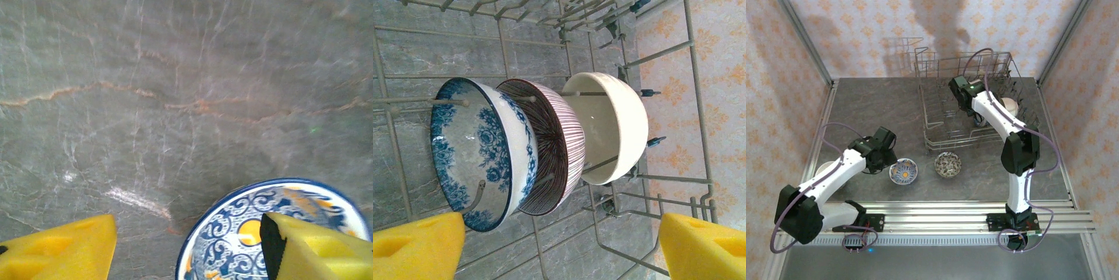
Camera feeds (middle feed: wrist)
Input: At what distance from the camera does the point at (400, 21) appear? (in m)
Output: The scene depth at the point at (400, 21) is 0.218 m.
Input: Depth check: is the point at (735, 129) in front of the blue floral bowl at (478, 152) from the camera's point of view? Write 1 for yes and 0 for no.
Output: 0
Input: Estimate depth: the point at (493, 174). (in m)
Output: The picture puts the point at (493, 174) at a depth of 0.214 m.
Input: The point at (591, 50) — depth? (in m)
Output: The depth of the point at (591, 50) is 0.319 m.
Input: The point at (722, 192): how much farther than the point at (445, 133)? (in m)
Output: The extra depth of the point at (722, 192) over the point at (445, 133) is 0.194 m.
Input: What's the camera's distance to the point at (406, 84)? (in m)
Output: The point at (406, 84) appears at a camera distance of 0.217 m.
